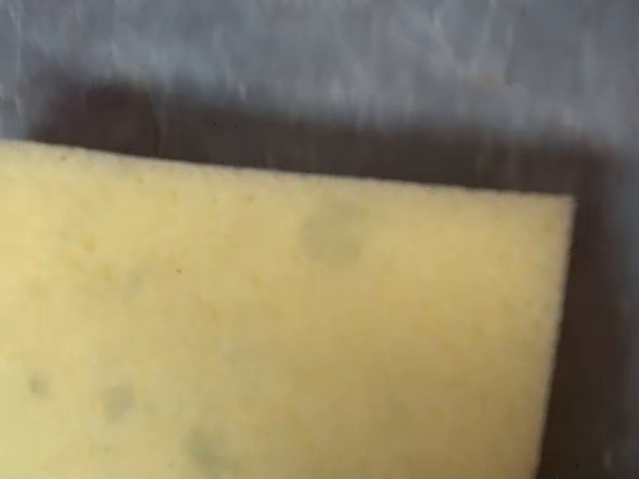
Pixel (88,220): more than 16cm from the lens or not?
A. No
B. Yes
A
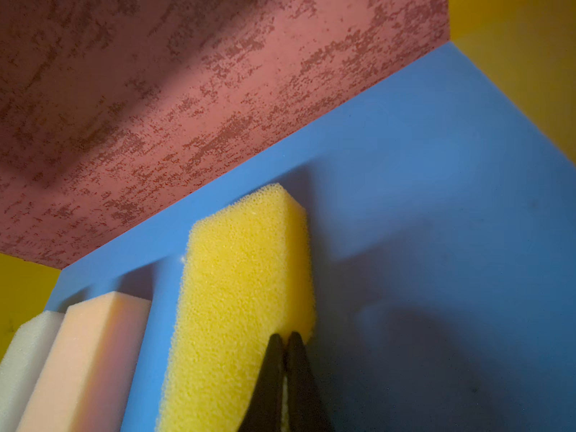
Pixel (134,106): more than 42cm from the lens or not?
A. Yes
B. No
B
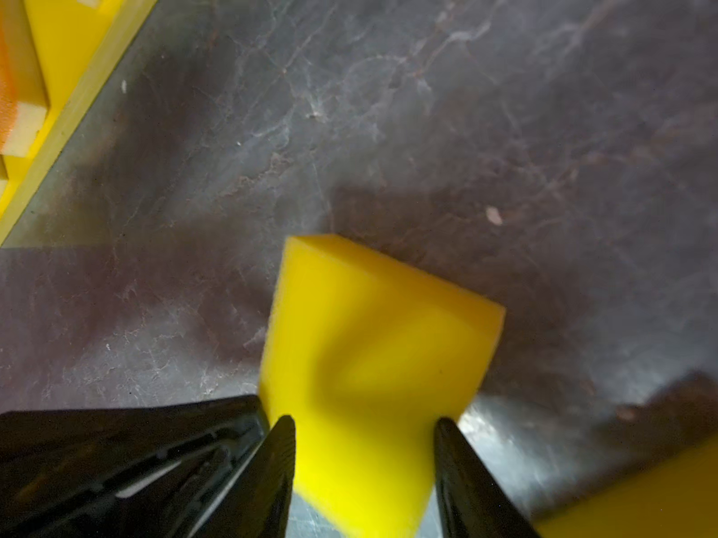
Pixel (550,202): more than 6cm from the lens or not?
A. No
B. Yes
B
